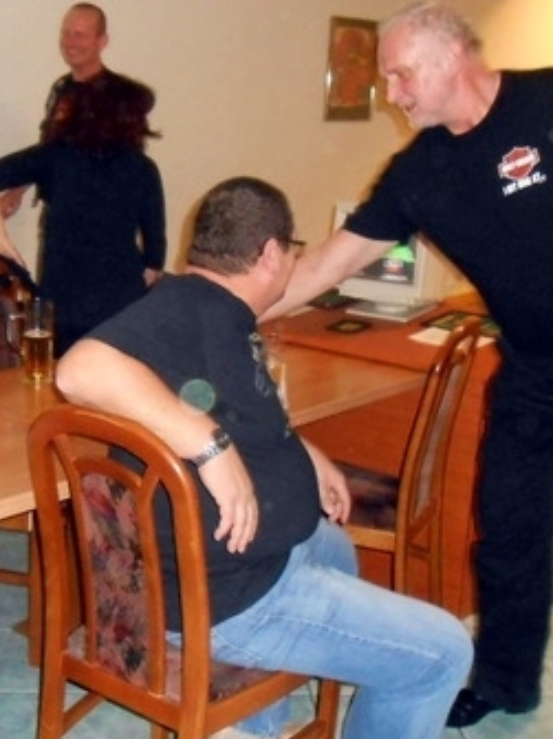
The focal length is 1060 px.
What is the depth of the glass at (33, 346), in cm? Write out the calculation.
Edge pixels: (34, 297), (35, 386)
Physical size ≈ 24.4 cm
Apparent size = √((35 − 34)² + (386 − 297)²) = 89 px
Distance from the camera = focal length × physical size ÷ apparent size = 1060 × 24.4 ÷ 89 = 290.6 cm
